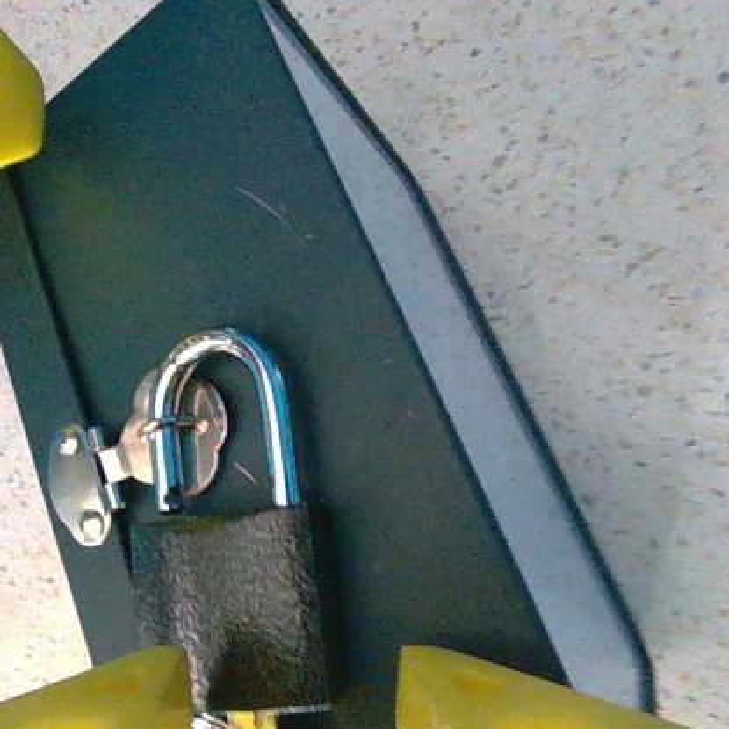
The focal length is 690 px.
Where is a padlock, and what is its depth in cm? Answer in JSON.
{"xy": [223, 584], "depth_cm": 10.2}
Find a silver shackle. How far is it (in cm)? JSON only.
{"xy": [208, 343], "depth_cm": 11.1}
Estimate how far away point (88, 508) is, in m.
0.123
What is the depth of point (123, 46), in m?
0.133
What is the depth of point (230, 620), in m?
0.100
